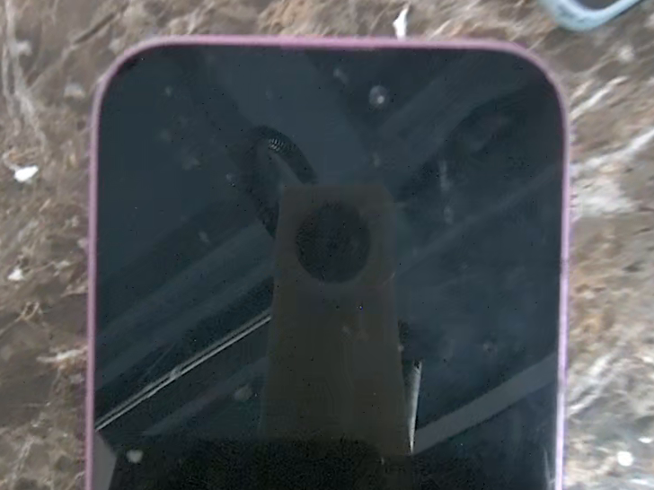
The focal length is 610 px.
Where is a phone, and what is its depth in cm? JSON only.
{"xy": [328, 188], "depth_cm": 9.3}
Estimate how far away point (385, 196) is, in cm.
9.2
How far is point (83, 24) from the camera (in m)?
0.206
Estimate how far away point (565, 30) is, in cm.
22.0
